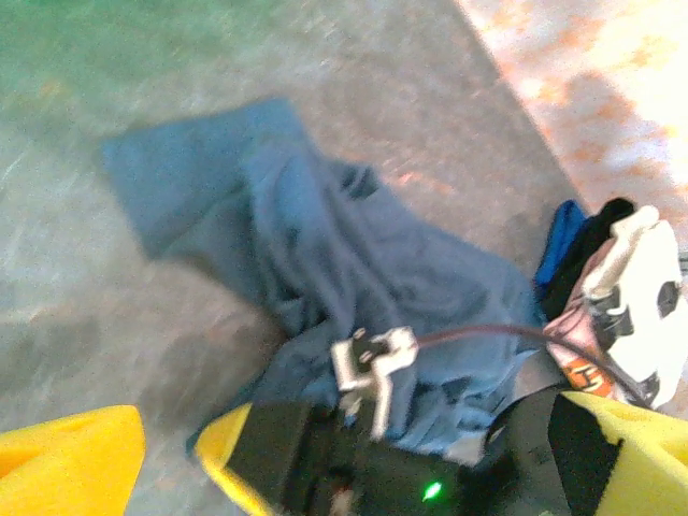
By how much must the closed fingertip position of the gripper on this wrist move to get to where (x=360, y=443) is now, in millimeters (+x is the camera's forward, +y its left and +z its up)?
(123, -10, -60)

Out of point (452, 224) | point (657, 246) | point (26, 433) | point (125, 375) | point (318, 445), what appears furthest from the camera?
point (657, 246)

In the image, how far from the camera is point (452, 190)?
19.96 inches

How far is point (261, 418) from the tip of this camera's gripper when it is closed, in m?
0.154

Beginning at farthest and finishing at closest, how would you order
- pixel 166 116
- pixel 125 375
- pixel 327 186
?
pixel 327 186
pixel 166 116
pixel 125 375

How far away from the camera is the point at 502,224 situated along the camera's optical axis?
0.576 m

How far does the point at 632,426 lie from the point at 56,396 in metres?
0.279

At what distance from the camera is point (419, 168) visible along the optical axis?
0.470 m

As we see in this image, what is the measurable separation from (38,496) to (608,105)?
765 mm

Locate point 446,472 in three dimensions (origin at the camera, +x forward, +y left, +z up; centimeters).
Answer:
(22.1, -5.7, -11.2)

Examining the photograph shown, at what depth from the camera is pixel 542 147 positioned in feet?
2.210

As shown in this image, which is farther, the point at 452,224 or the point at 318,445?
the point at 452,224

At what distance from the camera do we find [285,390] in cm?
31.1

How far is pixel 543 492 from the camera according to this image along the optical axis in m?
0.155

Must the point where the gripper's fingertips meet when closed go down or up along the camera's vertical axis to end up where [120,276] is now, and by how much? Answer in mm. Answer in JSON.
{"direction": "up", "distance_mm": 23}

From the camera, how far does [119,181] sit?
0.894ft

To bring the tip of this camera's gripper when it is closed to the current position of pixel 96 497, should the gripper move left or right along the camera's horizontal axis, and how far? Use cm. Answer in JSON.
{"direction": "left", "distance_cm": 4.7}

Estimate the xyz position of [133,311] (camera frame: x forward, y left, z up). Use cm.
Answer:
(27.3, 13.3, -3.4)

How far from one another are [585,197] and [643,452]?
834 millimetres

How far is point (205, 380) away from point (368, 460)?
13.8 cm

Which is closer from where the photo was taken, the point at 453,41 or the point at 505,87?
the point at 453,41

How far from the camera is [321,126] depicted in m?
0.384

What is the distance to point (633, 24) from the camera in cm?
52.2

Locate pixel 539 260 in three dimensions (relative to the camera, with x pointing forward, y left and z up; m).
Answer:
(0.638, -0.304, -0.002)

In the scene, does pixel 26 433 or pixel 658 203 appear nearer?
pixel 26 433

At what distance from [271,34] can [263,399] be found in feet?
0.974

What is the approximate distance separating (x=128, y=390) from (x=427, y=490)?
0.190 meters
